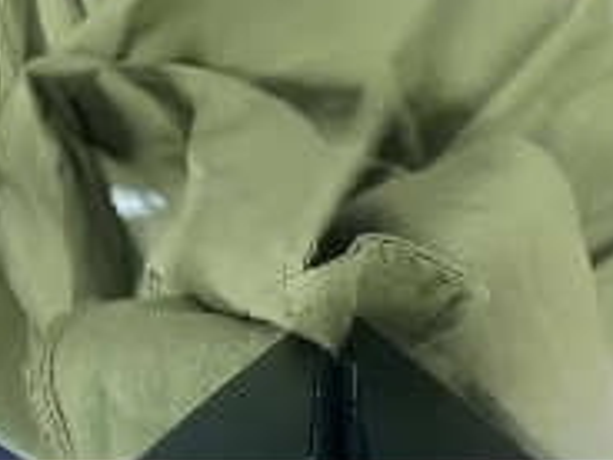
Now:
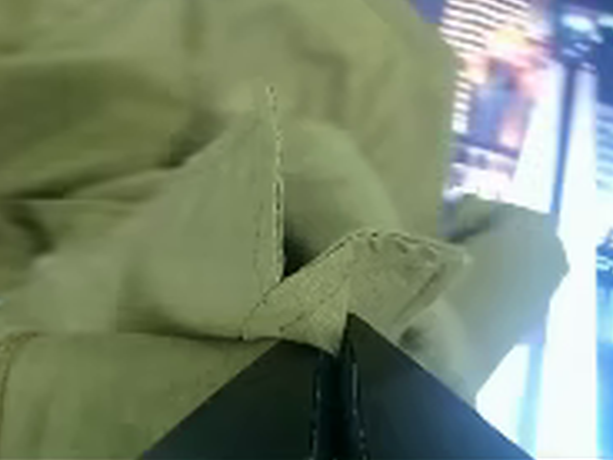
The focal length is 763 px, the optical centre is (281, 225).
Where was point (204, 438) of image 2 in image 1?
on the gripper
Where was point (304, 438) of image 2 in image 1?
on the gripper
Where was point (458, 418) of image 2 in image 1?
on the gripper
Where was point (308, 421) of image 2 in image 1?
on the gripper
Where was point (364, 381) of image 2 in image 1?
on the gripper
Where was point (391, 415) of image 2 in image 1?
on the gripper
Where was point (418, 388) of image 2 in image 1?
on the gripper
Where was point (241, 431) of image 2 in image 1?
on the gripper
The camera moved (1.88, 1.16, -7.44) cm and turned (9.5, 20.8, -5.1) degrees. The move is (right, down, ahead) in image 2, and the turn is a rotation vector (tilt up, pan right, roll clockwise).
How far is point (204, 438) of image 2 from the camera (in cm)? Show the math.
Match in image 1: it moves with the camera, so can't triangulate
Depth by eye ~ 10.6 cm
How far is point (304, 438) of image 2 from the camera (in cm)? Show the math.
Match in image 1: it moves with the camera, so can't triangulate
Depth by eye ~ 10.9 cm
